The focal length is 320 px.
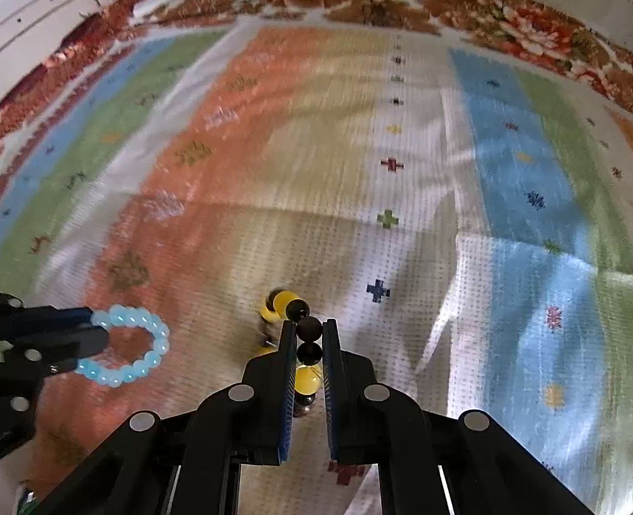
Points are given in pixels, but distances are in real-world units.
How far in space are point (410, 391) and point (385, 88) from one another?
0.32m

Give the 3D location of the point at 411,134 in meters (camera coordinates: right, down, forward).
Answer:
(0.092, -0.120, 0.287)

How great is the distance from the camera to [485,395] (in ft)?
0.55

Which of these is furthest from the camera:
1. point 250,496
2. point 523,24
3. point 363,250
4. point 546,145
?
point 523,24

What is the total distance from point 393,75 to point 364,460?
0.41 metres

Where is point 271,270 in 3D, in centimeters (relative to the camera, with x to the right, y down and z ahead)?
(-3.1, 0.9, 22.0)

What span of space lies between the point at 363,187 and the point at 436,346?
135 mm

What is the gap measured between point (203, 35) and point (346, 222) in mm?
499

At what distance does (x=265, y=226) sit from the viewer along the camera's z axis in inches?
9.34

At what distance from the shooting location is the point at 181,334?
19.9cm

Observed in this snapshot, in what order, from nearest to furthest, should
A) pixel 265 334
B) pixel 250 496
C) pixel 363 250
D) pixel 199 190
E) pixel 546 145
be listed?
1. pixel 250 496
2. pixel 265 334
3. pixel 363 250
4. pixel 199 190
5. pixel 546 145

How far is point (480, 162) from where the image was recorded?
0.27 metres

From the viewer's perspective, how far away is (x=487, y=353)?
18.0 centimetres

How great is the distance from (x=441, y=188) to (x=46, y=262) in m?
0.37

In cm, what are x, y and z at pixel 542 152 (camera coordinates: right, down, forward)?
(25.3, -11.7, 27.9)

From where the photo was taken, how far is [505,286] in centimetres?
20.0

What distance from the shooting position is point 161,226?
0.24m

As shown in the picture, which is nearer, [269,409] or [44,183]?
[269,409]

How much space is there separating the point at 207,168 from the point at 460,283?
9.25 inches

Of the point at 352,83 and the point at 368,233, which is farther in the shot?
the point at 352,83

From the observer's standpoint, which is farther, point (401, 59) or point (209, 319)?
point (401, 59)

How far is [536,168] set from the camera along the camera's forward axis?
0.26 meters

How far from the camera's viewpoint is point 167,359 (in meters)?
0.19
